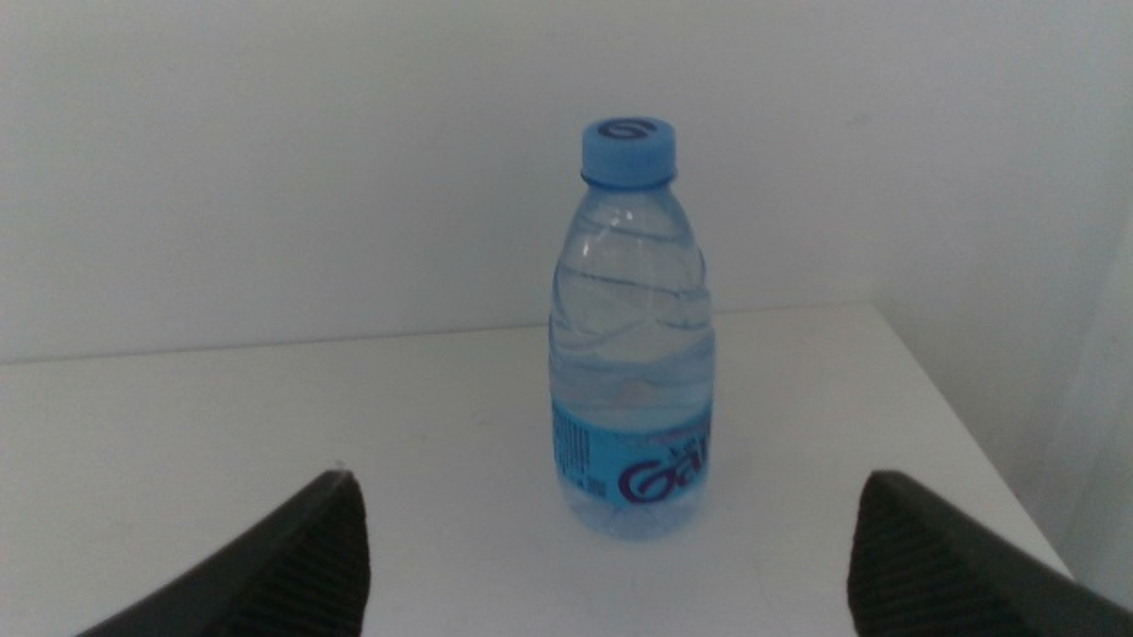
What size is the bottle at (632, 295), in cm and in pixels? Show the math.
True span: about 16.4 cm
Endpoints: (632, 119), (632, 537)
Apparent span = 537 - 119 = 418 px
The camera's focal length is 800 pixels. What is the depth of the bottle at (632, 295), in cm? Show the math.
Depth = focal length * true span / apparent span = 800 * 16.4 / 418 = 31.4 cm
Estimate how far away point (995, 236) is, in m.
0.472
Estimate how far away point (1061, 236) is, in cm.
47.5
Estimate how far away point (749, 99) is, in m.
0.417
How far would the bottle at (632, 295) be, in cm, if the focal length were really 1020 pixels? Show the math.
Depth = focal length * true span / apparent span = 1020 * 16.4 / 418 = 40.0 cm
